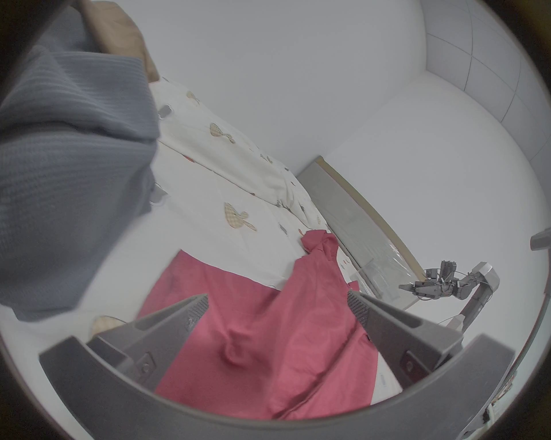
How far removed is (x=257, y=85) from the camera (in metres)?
0.613

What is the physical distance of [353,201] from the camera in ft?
3.756

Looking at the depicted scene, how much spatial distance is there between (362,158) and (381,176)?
10.69 inches

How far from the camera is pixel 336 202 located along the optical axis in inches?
47.91

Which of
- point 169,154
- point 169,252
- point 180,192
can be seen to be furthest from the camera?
point 169,154

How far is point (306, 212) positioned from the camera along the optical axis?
2.165 ft

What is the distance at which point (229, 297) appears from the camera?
141mm

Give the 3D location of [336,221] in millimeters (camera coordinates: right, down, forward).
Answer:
(512, 5, 1185)

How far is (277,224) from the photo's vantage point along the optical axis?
16.92 inches

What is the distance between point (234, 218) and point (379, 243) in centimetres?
113.2

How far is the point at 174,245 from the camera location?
0.142 metres

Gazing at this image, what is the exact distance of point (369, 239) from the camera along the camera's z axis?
102.2 centimetres

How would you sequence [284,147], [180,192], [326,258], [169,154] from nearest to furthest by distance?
[180,192] → [169,154] → [326,258] → [284,147]

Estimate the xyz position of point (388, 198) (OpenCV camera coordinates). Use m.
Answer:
(0.969, -0.192, 1.073)

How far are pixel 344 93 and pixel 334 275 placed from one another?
4.375ft

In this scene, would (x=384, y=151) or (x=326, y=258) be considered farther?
(x=384, y=151)

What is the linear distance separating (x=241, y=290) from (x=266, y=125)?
97.5 cm

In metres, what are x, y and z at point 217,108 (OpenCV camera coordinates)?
(-0.293, -0.569, 0.616)

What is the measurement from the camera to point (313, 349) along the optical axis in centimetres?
16.1

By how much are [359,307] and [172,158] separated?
0.352m

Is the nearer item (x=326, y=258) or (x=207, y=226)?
(x=207, y=226)

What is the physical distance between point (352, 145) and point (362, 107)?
0.400 metres
